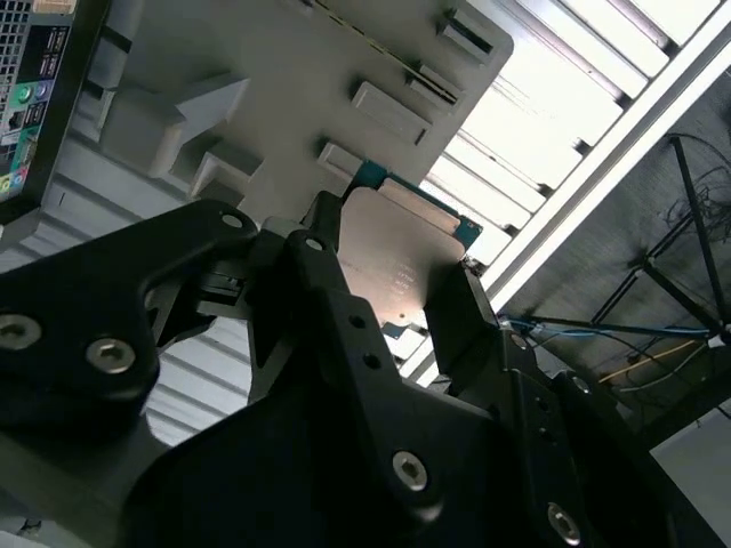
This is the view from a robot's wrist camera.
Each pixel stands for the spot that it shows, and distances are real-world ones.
Measured point to point, pixel (185, 184) and pixel (312, 513) are 333 millimetres apart.
distance from pixel (227, 80) to pixel (692, 226) is roughly 1362 millimetres
Checking pixel (227, 80) against pixel (583, 284), the one with less depth is pixel (227, 80).
Straight-line distance, pixel (714, 434) to pixel (442, 82): 1264 millimetres.
Comparing pixel (312, 513) and pixel (442, 82), the more distant object is pixel (442, 82).
